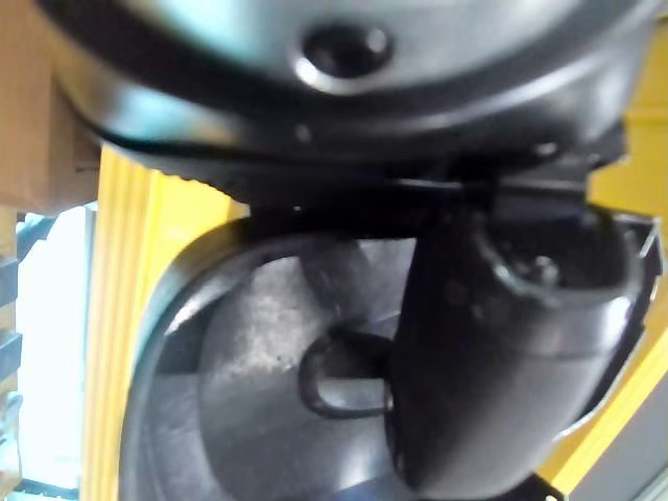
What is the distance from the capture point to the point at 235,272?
0.07 m

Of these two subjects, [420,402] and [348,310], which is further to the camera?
[348,310]

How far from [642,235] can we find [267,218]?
9.0 centimetres

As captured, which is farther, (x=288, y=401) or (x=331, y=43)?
(x=288, y=401)

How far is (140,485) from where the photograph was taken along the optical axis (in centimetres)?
7.4

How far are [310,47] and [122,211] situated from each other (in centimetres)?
30.6

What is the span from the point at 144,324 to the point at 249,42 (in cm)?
6.8

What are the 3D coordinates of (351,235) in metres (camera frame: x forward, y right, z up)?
(0.079, 0.001, 0.008)

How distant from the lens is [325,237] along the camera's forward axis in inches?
3.09

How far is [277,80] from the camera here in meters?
0.04

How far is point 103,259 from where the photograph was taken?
0.29m

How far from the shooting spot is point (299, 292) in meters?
0.08

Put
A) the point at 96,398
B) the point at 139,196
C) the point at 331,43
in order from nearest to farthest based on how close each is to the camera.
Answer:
the point at 331,43 < the point at 139,196 < the point at 96,398

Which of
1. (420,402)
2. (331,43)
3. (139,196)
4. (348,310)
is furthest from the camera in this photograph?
(139,196)

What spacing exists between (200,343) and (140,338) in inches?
0.66

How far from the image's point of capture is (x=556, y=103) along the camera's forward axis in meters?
0.04

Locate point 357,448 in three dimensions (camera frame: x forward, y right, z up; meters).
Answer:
(0.093, 0.003, -0.054)

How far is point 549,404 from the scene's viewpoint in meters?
0.05

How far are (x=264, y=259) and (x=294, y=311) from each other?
0.02 m

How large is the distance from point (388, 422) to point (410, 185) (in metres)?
0.06

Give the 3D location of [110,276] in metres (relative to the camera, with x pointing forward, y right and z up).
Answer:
(0.299, -0.228, -0.008)

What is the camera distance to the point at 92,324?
32.2 centimetres

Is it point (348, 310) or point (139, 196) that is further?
point (139, 196)
